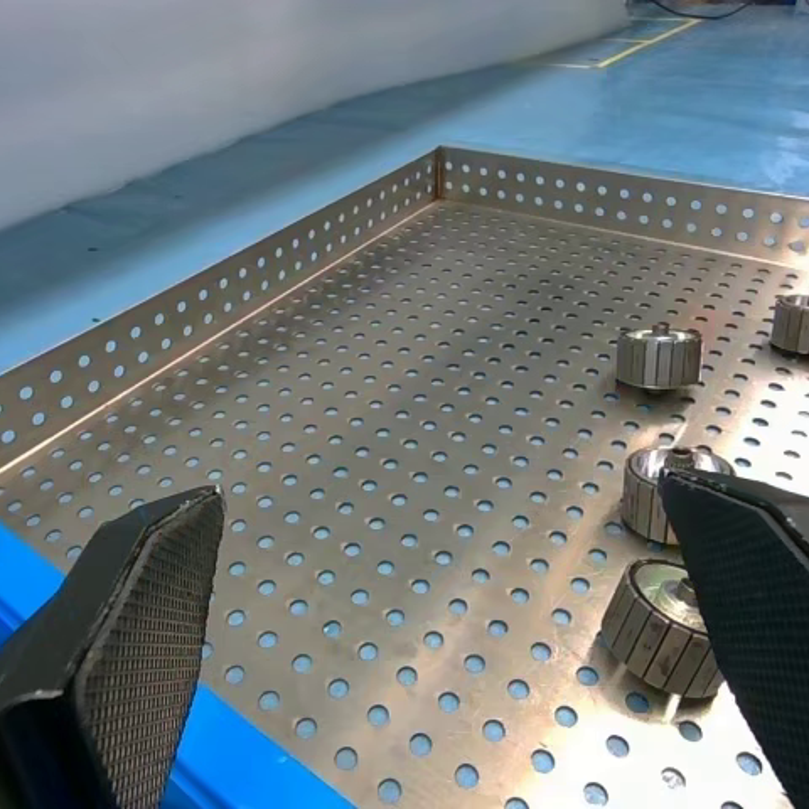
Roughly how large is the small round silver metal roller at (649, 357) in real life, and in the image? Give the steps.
Physical size ≈ 3.5 cm
Endpoints: (617, 357), (700, 357)
Size in the image = 700 - 617 = 83 px
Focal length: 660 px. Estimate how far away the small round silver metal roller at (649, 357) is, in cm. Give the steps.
Distance = focal length · physical size / size in the image = 660 · 3.5 / 83 = 27.8 cm
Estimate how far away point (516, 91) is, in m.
0.71
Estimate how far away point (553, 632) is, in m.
0.21
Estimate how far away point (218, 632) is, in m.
0.21
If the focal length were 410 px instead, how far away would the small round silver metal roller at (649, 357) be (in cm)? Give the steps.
Distance = focal length · physical size / size in the image = 410 · 3.5 / 83 = 17.3 cm
